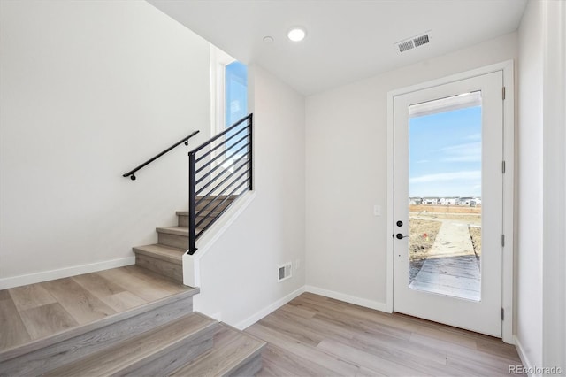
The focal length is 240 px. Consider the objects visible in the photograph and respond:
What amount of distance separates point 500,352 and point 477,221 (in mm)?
1081

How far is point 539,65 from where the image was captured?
1545mm

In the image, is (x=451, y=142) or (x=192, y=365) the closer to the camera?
(x=192, y=365)

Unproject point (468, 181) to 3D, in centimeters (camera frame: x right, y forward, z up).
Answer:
(177, 230, 6)

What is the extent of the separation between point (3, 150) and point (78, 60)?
1.07m

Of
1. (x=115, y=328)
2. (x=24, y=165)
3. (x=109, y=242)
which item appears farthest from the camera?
(x=109, y=242)

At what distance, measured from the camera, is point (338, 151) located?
3123 millimetres

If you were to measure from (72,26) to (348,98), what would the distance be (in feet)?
9.89

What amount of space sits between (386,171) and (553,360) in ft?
6.10

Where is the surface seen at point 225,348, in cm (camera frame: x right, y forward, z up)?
(-42, 176, -117)

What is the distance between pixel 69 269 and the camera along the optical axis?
232cm

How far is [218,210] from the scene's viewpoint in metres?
2.80

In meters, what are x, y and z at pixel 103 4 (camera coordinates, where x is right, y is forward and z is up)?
(-1.93, 2.58, 1.97)

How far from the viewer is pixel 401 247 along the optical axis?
265cm

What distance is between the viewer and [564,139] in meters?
1.28

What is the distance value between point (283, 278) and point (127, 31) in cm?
344

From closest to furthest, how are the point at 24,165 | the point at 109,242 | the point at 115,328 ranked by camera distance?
the point at 115,328, the point at 24,165, the point at 109,242

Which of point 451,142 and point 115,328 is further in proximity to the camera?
point 451,142

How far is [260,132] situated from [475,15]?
2.10 m

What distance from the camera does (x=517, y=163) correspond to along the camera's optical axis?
2.06 metres

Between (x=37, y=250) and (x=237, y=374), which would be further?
(x=37, y=250)

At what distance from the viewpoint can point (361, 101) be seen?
2.95m

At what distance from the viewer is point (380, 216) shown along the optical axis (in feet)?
9.13
